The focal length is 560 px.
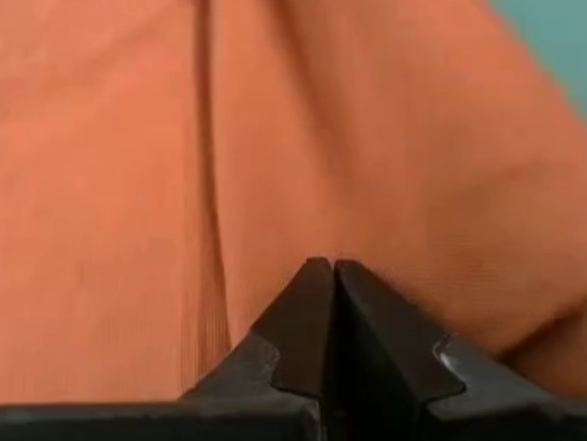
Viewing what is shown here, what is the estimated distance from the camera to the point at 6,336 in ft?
0.47

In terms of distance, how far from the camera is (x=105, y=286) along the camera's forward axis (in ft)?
0.45

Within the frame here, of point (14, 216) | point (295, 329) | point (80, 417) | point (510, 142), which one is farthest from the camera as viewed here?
point (14, 216)

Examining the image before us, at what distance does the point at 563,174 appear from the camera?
10.1cm

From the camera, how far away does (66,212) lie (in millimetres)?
148

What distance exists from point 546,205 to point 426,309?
2.8 centimetres

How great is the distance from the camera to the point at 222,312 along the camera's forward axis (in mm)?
122

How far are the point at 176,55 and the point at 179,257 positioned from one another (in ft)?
0.18

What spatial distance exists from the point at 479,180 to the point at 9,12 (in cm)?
16.1

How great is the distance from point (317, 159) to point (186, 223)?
0.04 meters

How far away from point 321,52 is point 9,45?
0.11 m

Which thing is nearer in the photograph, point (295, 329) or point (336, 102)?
point (295, 329)

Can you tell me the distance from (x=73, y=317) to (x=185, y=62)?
0.07 meters

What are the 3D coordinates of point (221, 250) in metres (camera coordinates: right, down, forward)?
(-0.016, 0.007, 0.126)

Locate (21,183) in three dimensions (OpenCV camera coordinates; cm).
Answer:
(-7.8, -1.1, 15.7)

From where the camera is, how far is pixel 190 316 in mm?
125

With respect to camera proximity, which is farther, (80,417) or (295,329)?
(295,329)

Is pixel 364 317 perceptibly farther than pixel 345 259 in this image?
No

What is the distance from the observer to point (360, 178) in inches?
4.53

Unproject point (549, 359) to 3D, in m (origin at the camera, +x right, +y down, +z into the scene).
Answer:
(0.043, 0.023, 0.094)

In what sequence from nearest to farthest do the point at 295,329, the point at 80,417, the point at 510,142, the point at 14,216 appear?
the point at 80,417 < the point at 295,329 < the point at 510,142 < the point at 14,216

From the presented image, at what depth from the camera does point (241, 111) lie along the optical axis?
12.7 cm

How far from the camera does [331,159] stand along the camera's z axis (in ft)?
0.39
